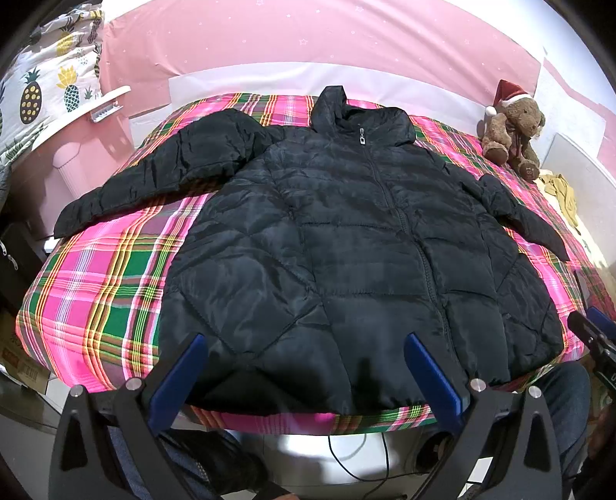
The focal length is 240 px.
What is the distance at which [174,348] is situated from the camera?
0.137 meters

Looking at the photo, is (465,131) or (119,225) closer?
(119,225)

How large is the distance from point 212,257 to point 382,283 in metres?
0.152

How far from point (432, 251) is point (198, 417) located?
0.284m

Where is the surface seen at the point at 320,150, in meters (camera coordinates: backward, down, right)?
(-0.396, -0.177, 0.022)

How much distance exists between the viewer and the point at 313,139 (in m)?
0.431

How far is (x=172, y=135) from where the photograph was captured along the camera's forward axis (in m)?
0.343

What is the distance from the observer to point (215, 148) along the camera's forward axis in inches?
12.78

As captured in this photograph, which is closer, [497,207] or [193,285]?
[193,285]

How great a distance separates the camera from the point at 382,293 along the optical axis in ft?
0.658

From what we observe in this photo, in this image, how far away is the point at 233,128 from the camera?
0.350m

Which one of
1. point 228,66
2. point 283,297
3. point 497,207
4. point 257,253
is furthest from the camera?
point 228,66

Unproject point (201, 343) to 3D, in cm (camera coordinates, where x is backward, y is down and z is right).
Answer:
(-9.8, 4.3, -5.0)

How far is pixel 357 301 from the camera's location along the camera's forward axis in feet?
0.635

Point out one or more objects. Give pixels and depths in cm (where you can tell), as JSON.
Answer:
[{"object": "black quilted puffer jacket", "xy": [347, 246], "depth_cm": 23.4}, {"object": "pink-green plaid bed cover", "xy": [96, 285]}]

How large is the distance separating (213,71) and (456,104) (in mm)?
1020

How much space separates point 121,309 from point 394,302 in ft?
0.885

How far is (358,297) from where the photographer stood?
0.196m
